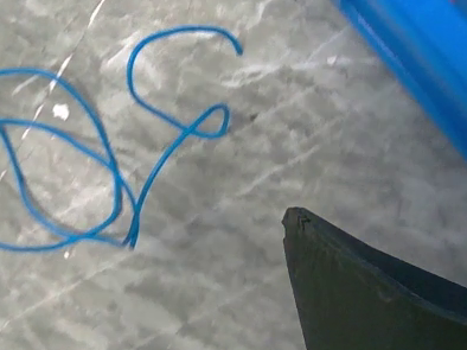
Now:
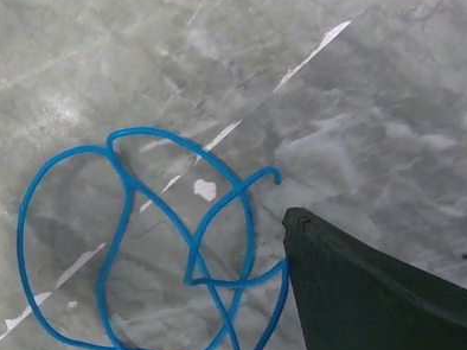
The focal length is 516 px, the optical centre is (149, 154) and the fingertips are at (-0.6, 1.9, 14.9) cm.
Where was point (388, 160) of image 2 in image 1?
[176, 57]
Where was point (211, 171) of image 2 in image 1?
[62, 95]
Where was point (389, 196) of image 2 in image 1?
[184, 83]
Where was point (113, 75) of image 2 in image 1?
out of view
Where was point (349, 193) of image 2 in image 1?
[156, 89]
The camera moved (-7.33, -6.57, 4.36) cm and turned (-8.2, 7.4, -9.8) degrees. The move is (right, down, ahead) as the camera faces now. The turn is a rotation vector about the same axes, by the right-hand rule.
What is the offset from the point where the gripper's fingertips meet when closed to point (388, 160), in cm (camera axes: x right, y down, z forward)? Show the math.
Match in image 1: (176, 57)
Lens distortion: small
Corrected for the turn = (176, 57) rotated by (8.2, -7.4, 9.8) degrees = (132, -21)
Parallax in x = 132 − 388 = -256 px
Pixels from centre = 132 − 149 = -17 px
Depth = (focal length × move right − pixels from centre × move ahead) / parallax = (516 × (-7.33) − (-17) × 4.36) / (-256) = (-3782.28 − (-74.12)) / (-256) = -3708.16 / (-256) = 14.5 cm
Right of the camera = (x − centre x) × depth / focal length = (388 − 149) × 14.5 / 516 = 6.7 cm
Down from the camera = (y − centre y) × depth / focal length = (160 − 154) × 14.5 / 516 = 0.2 cm
Offset = (right, down, depth) − fingertips = (6.7, 0.2, 14.5) − (-0.6, 1.9, 14.9) = (7.3, -1.7, -0.4) cm
Between the fingers? no
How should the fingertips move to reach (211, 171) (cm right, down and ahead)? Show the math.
Match in image 1: (62, 95)
Lens distortion: small
Corrected for the turn = (62, 95) rotated by (8.2, -7.4, 9.8) degrees = (7, -5)
Parallax in x = 7 − 211 = -204 px
Pixels from centre = 7 − 149 = -142 px
Depth = (focal length × move right − pixels from centre × move ahead) / parallax = (516 × (-7.33) − (-142) × 4.36) / (-204) = (-3782.28 − (-619.12)) / (-204) = -3163.16 / (-204) = 15.5 cm
Right of the camera = (x − centre x) × depth / focal length = (211 − 149) × 15.5 / 516 = 1.9 cm
Down from the camera = (y − centre y) × depth / focal length = (171 − 154) × 15.5 / 516 = 0.5 cm
Offset = (right, down, depth) − fingertips = (1.9, 0.5, 15.5) − (-0.6, 1.9, 14.9) = (2.5, -1.4, 0.6) cm
Between the fingers? maybe
